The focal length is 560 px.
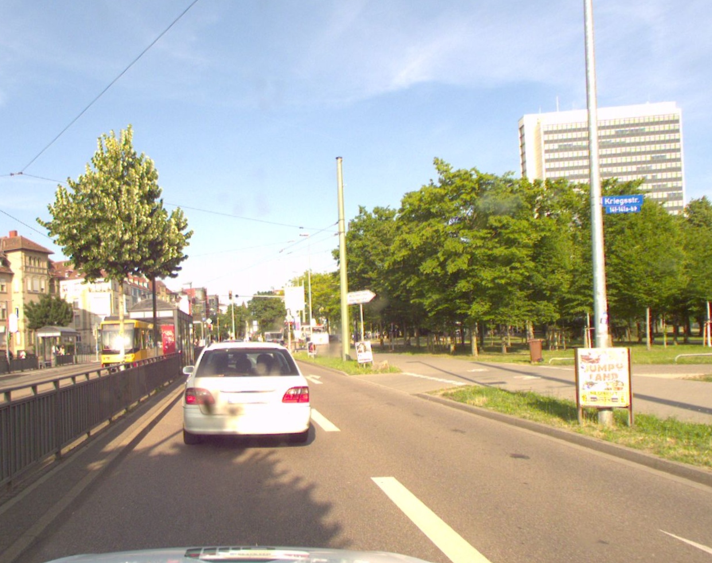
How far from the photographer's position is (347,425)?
9.40m

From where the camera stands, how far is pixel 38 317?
6478 centimetres

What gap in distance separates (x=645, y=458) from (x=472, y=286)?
22.0 m

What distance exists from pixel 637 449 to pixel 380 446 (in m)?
2.88

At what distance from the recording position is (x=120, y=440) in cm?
707

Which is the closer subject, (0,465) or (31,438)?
(0,465)

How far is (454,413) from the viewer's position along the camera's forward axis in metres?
11.2

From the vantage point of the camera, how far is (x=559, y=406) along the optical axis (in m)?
11.2

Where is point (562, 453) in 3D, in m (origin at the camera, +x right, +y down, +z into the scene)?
(2.39, 2.09, 7.39)

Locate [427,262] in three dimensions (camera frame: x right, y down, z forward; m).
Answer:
(3.14, -0.87, 29.50)

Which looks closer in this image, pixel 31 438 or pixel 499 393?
pixel 31 438

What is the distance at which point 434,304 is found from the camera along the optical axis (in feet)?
102

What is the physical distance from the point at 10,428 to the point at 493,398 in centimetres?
1015

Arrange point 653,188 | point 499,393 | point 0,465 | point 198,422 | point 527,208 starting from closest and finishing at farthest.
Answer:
point 0,465
point 198,422
point 499,393
point 527,208
point 653,188

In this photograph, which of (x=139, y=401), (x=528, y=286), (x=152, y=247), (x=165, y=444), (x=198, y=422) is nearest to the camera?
(x=198, y=422)

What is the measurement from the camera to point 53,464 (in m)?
5.46

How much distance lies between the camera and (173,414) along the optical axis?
10.5 m

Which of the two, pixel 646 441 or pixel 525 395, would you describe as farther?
pixel 525 395

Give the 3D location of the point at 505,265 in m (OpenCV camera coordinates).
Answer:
(7.29, -0.68, 32.03)

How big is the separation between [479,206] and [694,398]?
1838cm

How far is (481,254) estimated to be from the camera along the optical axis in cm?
2810

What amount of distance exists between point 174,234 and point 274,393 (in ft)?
23.0

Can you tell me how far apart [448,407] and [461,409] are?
45cm
